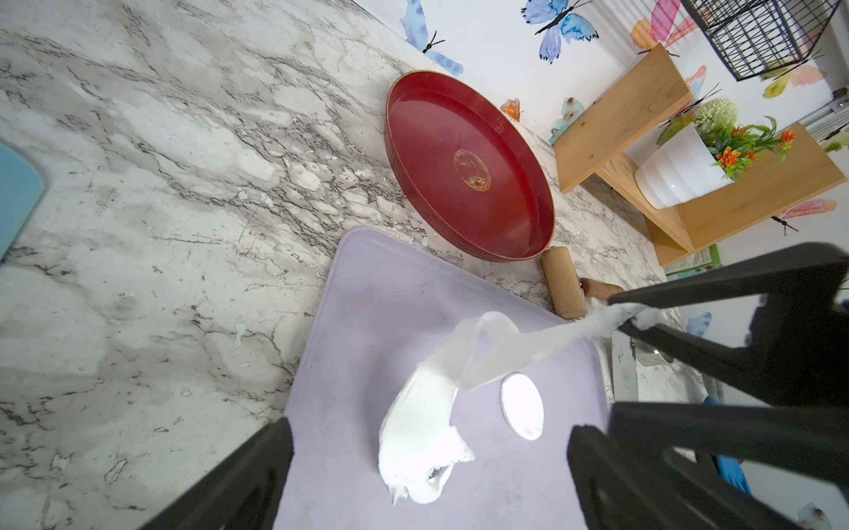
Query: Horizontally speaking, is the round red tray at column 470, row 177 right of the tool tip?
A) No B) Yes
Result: B
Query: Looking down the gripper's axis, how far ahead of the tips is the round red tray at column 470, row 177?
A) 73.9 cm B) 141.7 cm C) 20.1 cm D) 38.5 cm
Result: D
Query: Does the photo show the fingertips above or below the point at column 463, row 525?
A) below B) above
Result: B
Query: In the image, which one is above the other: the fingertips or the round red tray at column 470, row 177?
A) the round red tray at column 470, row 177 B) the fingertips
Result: A
